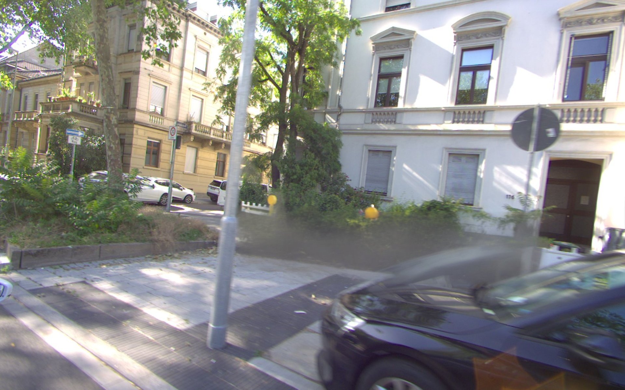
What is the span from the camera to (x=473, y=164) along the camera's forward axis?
11.6 meters

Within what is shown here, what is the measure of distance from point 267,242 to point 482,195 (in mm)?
8229

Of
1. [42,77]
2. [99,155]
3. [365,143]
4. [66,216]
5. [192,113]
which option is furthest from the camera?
[42,77]

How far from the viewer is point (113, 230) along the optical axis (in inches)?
238

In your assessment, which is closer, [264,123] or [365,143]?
[264,123]

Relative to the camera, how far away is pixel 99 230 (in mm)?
5935

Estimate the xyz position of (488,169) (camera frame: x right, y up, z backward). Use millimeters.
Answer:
(6103, 1171, -11253)

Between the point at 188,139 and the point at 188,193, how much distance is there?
4.95 metres

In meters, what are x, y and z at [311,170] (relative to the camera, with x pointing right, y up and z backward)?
(-0.10, 1.26, -12.49)

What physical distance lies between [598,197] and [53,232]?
1615 cm

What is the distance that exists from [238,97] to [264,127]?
10.0 metres

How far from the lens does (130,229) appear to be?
20.5ft

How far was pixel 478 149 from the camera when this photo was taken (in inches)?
450

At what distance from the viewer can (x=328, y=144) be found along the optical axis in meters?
11.7

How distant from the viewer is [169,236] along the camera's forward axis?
6.61 meters

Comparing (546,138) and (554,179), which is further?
(554,179)

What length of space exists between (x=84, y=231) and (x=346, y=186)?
326 inches

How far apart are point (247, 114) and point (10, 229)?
5.24 metres

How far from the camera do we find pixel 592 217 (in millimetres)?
11945

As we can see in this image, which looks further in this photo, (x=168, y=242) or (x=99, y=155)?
(x=99, y=155)

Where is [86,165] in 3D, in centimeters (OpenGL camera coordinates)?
(-1462, 235, -2060)

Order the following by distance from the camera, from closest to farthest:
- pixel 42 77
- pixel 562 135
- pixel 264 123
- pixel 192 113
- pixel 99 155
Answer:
pixel 562 135, pixel 264 123, pixel 99 155, pixel 192 113, pixel 42 77

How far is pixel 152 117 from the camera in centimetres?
2349
